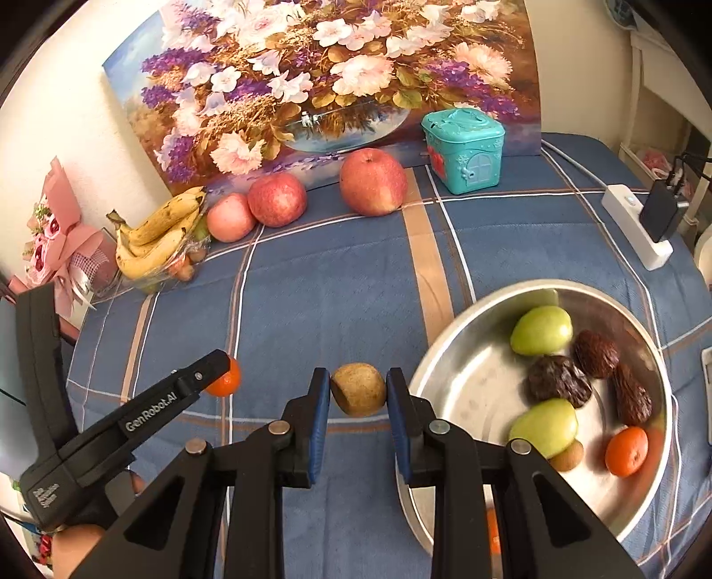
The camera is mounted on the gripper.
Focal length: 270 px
If the items were listed from top to bottom as they appear in the image, would the small brown round fruit at pixel x=357, y=385 come before the flower painting?
no
Which of the small brown round fruit at pixel x=357, y=385 or the flower painting could be slid right, as the camera sees it, without getting any closer to the other?
the small brown round fruit
Should the camera pan right to bring the teal box at pixel x=466, y=141 to the centre of the shot?
yes
Which way, rightward or leftward in the camera's view, must the flower painting be slid to knock into the small brown round fruit at pixel x=357, y=385?
rightward
Reading the photo row by row from the top, which of the small brown round fruit at pixel x=357, y=385 or the flower painting would you reach first?
the flower painting
Does the left side of the frame lie nearer to the teal box at pixel x=466, y=141 than the right side does?
no
